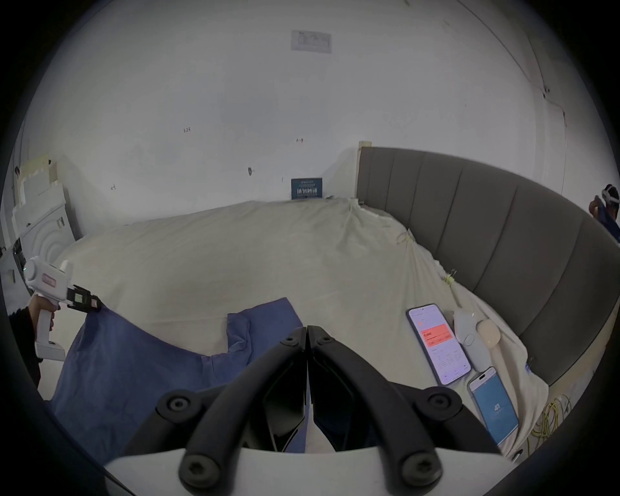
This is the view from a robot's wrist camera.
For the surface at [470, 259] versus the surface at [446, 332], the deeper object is the surface at [470, 259].
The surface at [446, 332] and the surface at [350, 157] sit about 97.6cm from each other.
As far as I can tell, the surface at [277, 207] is 83.4cm from the camera.
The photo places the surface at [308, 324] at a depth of 30.0cm.
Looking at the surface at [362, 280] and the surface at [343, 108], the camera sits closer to the surface at [362, 280].
